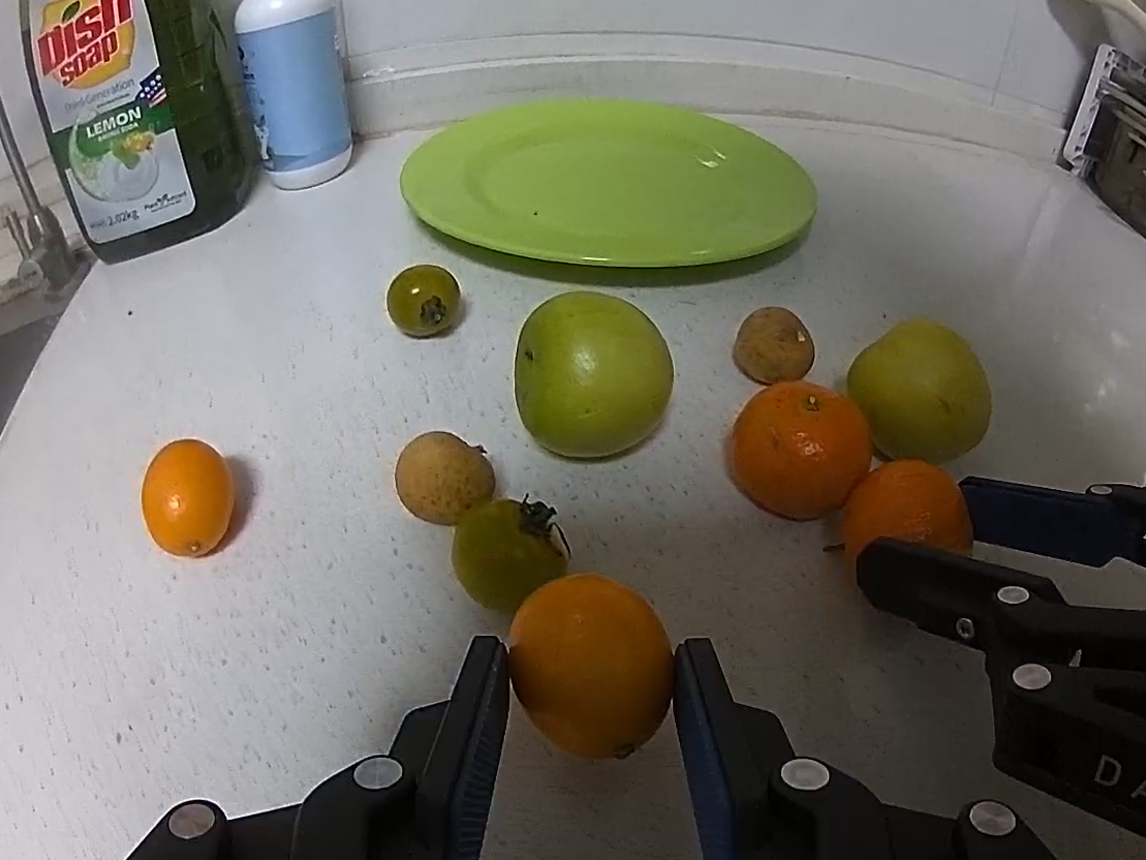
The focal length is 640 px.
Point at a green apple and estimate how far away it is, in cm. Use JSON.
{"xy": [594, 363], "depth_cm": 16.9}
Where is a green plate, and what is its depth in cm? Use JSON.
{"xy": [565, 181], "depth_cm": 31.8}
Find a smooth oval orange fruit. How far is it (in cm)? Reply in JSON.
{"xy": [186, 480], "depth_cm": 15.7}
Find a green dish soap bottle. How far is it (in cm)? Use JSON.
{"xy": [134, 84], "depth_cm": 21.3}
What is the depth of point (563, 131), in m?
0.35
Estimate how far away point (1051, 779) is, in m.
0.07
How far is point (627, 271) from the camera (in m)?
0.27
